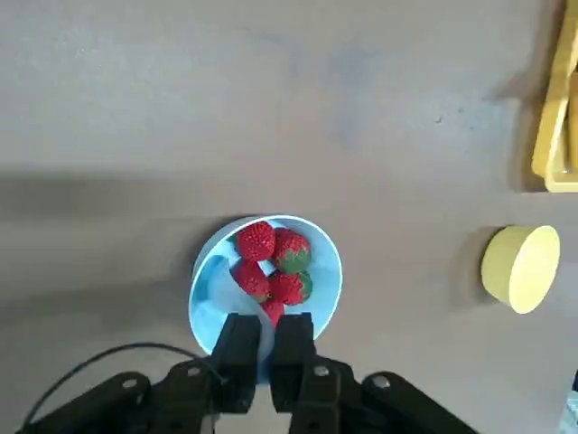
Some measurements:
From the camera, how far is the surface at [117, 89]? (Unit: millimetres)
~217 millimetres
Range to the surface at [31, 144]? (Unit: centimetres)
~20.2 centimetres
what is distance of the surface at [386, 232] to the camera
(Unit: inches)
~14.3 inches
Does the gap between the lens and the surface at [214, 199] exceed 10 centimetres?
yes
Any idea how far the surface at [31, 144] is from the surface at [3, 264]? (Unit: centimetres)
~7.4 centimetres
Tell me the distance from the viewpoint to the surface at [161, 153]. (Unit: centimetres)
~23.8 centimetres
